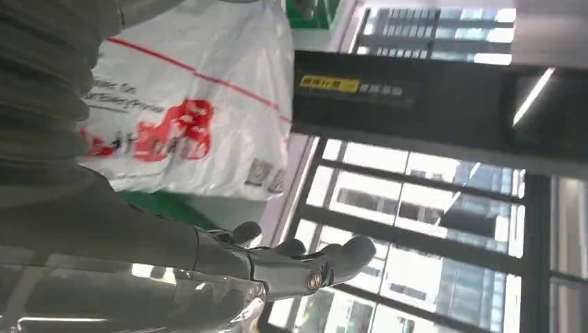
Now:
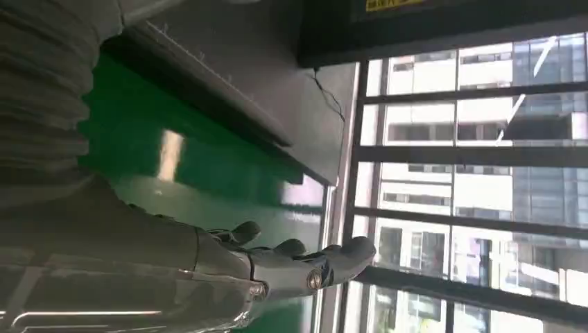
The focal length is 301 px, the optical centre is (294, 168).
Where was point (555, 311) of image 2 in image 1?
out of view
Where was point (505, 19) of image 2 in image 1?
[421, 130]
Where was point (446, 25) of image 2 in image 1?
[370, 120]
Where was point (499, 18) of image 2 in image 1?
[417, 127]
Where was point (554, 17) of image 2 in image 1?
[461, 141]
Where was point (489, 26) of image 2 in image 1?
[407, 132]
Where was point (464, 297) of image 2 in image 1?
out of view
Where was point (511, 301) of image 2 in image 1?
out of view
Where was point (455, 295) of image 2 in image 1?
out of view
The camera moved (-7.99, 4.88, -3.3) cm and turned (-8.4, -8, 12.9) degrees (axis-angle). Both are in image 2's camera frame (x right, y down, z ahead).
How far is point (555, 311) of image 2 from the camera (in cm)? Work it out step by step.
In image 1: out of view, so can't triangulate
Estimated depth ≈ 209.4 cm
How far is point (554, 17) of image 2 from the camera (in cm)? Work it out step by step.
In image 1: (461, 141)
Lens distortion: small
Corrected for the turn = (461, 141) rotated by (8.4, 8, -12.9) degrees = (511, 44)
Parallax in x = 511 - 554 = -43 px
Pixels from centre = 511 - 294 = 217 px
Depth = (focal length · move right - pixels from centre · move ahead) / parallax = (301 · (-7.99) - 217 · (-3.3)) / (-43) = (-2404.99 - (-716.1)) / (-43) = -1688.89 / (-43) = 39.3 cm
